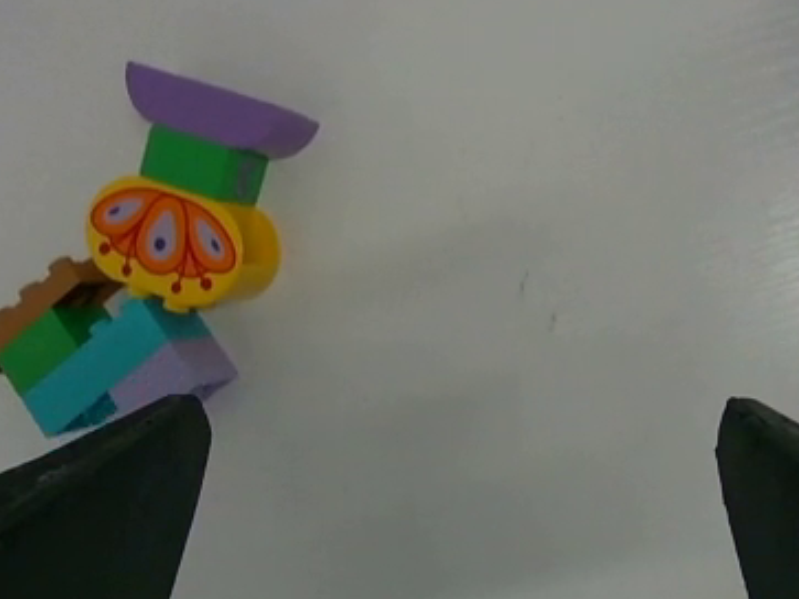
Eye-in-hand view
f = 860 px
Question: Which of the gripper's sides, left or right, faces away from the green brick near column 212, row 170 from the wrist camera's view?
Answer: right

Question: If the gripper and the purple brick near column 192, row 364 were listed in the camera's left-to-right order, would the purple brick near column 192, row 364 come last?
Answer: no

